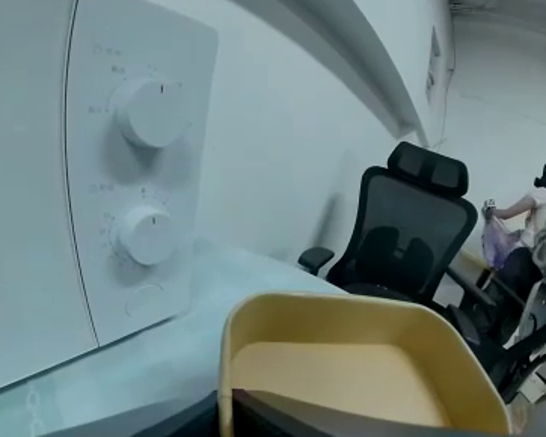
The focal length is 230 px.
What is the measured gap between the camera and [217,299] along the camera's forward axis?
0.27m

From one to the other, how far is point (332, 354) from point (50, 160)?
207mm

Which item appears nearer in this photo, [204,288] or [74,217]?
[74,217]

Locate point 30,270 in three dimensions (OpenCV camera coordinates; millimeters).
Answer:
(-136, 21, 82)

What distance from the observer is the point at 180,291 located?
191mm

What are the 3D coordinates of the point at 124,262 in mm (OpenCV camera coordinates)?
(-104, 27, 136)

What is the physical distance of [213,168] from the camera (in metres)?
0.61

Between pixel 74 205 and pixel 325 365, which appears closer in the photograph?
pixel 74 205

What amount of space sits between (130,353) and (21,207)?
0.15 metres

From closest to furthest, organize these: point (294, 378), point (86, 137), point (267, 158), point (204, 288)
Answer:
point (86, 137) < point (294, 378) < point (204, 288) < point (267, 158)

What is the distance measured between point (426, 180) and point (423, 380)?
1.04 m

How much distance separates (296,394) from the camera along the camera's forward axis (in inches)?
4.42

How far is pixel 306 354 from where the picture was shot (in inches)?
5.24

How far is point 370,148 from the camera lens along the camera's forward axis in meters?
1.40

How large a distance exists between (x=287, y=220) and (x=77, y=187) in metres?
0.89

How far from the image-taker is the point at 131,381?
0.410 feet

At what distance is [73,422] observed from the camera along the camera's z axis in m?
0.07

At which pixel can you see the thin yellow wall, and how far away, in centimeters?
[226, 424], 6.9 centimeters
